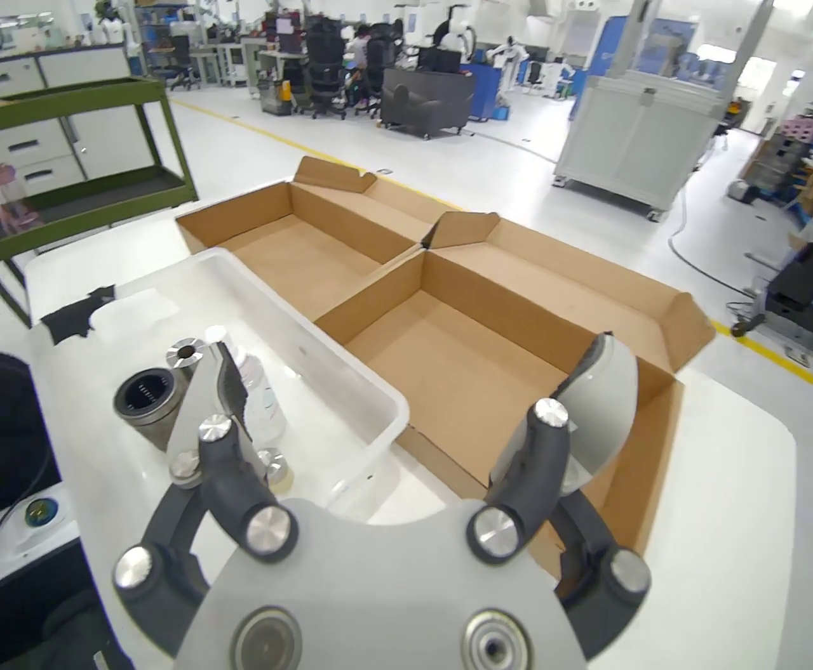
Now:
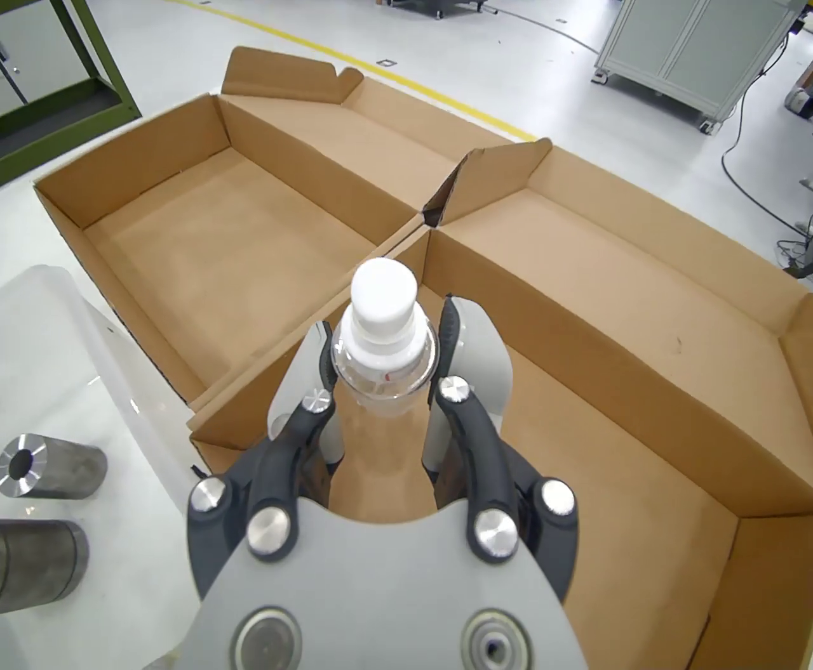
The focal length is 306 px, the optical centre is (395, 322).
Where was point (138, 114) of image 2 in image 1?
[195, 194]
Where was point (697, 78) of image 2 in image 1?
[637, 178]
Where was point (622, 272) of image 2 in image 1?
[542, 280]
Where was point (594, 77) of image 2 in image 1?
[554, 182]
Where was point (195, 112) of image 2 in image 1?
[275, 191]
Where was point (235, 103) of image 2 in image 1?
[302, 187]
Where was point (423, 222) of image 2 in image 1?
[420, 247]
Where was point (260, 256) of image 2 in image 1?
[316, 273]
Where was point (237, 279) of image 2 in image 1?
[302, 284]
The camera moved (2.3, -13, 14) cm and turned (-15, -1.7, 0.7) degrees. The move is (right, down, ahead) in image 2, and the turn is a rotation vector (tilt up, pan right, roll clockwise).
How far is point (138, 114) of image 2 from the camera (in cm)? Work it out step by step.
Same point in image 1: (195, 194)
Lens distortion: too large to triangulate
Estimated depth ≈ 81.0 cm
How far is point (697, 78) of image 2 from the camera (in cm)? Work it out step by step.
Same point in image 1: (637, 178)
Lens distortion: too large to triangulate
Estimated depth ≈ 155.2 cm
